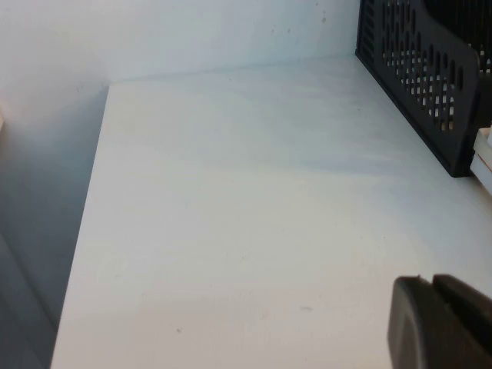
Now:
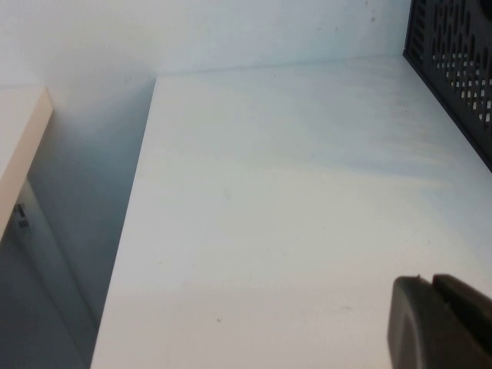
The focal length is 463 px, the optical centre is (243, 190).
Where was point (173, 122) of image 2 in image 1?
[128, 130]
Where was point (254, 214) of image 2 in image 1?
[212, 220]
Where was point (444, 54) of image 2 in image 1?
[393, 52]
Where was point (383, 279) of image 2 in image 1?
[342, 278]
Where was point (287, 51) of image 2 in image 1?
[241, 54]
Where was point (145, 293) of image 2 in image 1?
[101, 308]
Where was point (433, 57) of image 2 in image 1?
[383, 55]
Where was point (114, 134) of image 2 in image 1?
[69, 144]
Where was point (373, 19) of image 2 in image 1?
[324, 20]
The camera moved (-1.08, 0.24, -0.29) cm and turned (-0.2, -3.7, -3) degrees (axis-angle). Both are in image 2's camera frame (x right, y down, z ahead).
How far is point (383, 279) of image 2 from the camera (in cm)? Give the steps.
Match in image 1: (342, 278)
Lens distortion: small
With the camera's turn undone = (342, 278) rotated by (0.2, 3.7, 3) degrees = (369, 284)
Disparity in x = 369 - 383 = -14 px
Pixels from centre = 369 - 243 = 126 px
Depth = (focal length * move right - pixels from centre * move ahead) / disparity = (463 * (-1.08) - 126 * (-0.29)) / (-14) = (-500.04 - (-36.54)) / (-14) = -463.5 / (-14) = 33.1 cm
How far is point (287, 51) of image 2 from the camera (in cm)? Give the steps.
Match in image 1: (241, 54)
Lens distortion: small
With the camera's turn undone = (241, 54) rotated by (0.2, 3.7, 3) degrees = (278, 53)
Disparity in x = 278 - 287 = -9 px, too small to triangulate
Depth: about 58.4 cm
